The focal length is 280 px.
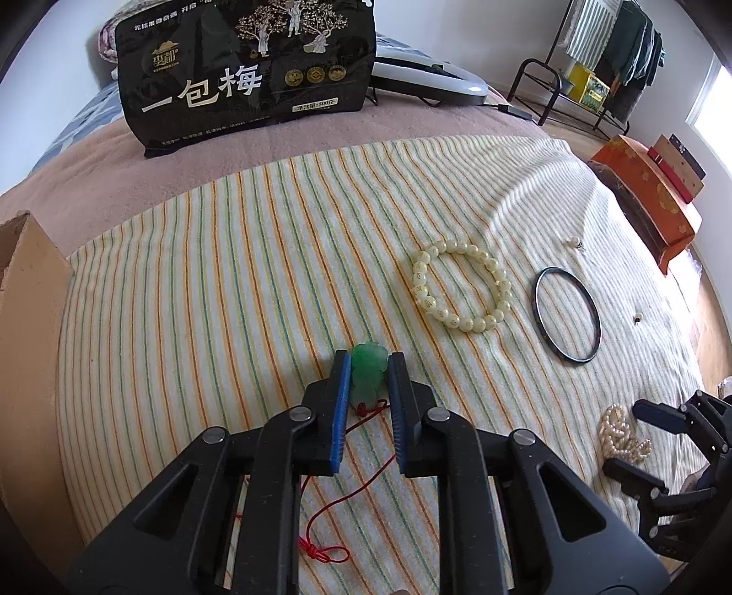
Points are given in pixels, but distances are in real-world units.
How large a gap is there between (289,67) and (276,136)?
6.9cm

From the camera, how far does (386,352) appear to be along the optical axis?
0.393 ft

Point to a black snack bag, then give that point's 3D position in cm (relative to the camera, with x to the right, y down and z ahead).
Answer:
(247, 78), at (-10.3, -18.2, 17.7)

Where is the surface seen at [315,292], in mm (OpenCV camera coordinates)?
(-25, 2, 137)

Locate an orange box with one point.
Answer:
[650, 197]

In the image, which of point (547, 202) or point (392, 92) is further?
point (392, 92)

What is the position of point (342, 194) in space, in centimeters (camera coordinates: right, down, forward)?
(-1.6, -6.0, 17.3)

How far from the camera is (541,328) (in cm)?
14.4

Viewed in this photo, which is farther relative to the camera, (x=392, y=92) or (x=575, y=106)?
(x=575, y=106)

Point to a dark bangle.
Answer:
(539, 298)

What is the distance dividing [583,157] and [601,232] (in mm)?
1607

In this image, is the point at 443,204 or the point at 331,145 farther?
the point at 331,145

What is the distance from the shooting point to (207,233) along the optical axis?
146mm

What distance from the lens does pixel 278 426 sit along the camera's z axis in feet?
0.23

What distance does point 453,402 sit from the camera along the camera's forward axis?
11.8 cm

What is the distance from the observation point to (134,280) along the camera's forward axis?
12.4 cm

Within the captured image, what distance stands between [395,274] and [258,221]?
85mm

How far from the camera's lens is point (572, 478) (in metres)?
0.04

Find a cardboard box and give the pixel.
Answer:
[28, 321]

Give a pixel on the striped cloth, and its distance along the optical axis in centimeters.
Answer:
[229, 284], 13.2 centimeters

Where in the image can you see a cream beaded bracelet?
[421, 275]

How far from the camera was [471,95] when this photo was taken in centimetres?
28.5

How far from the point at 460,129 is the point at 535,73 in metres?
1.92
